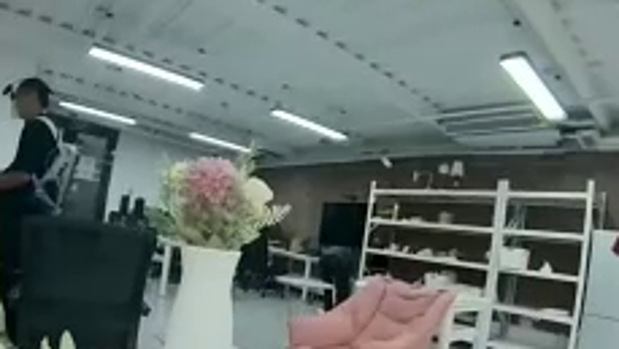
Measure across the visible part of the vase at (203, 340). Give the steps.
Real size ≈ 8.2 cm
Endpoints: (166, 336), (230, 343)
Size in the image = √((230 − 166)² + (343 − 336)²) = 64 px
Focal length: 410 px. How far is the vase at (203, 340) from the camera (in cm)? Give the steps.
Depth = focal length × real size ÷ size in the image = 410 × 8.2 ÷ 64 = 52.5 cm
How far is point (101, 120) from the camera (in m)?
5.102
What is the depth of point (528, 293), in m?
4.503
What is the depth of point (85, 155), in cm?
496.8
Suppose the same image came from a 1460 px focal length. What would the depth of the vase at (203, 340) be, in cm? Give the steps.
Depth = focal length × real size ÷ size in the image = 1460 × 8.2 ÷ 64 = 187.1 cm
